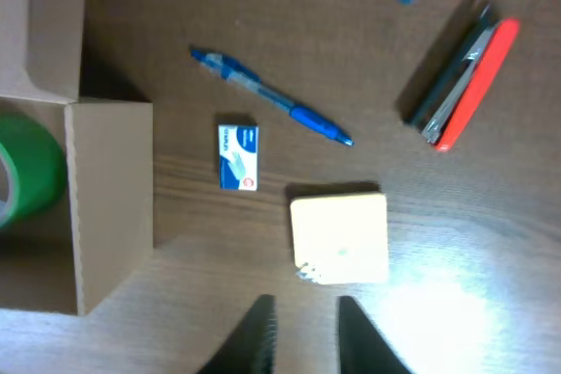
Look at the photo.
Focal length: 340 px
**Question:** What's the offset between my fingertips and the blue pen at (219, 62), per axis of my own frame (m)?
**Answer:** left: 0.070 metres, up: 0.050 metres and forward: 0.205 metres

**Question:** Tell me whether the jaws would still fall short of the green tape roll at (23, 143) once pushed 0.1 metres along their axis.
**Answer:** yes

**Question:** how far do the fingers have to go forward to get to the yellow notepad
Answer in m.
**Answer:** 0.178 metres

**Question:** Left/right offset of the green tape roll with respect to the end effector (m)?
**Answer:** left: 0.217 metres

